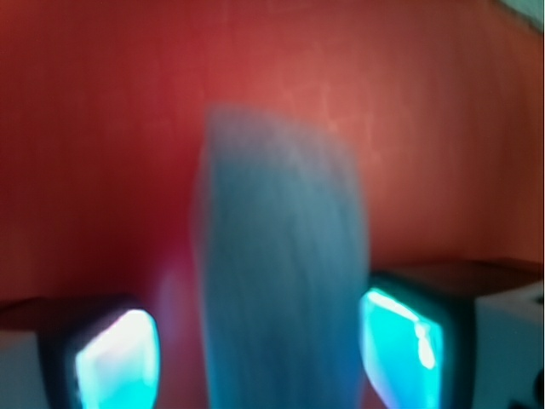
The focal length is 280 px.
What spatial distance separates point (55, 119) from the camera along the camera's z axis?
0.075m

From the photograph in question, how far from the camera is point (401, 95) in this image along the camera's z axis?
0.250 feet

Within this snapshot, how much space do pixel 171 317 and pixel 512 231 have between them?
0.101 metres

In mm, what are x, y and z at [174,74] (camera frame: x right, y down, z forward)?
(-23, -36, 75)

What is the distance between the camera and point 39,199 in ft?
0.247

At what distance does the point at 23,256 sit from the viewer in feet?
0.248

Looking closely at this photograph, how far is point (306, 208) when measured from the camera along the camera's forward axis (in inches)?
2.85

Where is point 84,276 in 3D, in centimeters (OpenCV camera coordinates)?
(-4.9, 1.9, 7.6)

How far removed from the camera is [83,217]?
7.6cm

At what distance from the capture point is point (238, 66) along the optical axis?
0.247 ft

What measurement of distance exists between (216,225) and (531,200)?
0.095m

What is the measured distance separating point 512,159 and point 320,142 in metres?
0.059

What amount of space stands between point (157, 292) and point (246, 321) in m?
0.024

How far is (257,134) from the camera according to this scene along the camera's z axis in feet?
0.246

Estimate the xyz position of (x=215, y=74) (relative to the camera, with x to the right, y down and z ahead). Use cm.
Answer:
(-1.2, -3.6, 7.5)

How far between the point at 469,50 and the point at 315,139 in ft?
0.180

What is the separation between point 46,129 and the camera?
0.075 m

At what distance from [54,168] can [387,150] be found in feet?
0.305
